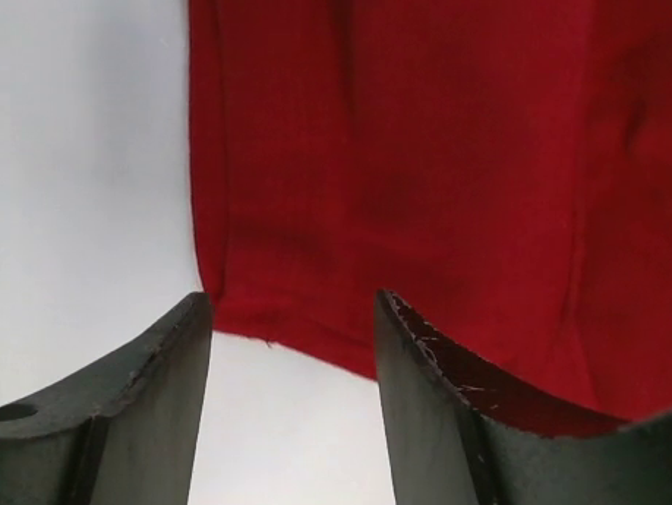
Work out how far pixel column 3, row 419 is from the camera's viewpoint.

2.7 in, roughly.

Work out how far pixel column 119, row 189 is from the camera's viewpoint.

6.9 in, roughly.

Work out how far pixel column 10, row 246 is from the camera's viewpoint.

6.9 in, roughly.

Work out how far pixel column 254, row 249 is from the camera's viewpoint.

7.1 in, roughly.

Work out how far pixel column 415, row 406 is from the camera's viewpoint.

4.0 in, roughly.

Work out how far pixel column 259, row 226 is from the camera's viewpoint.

7.1 in, roughly.

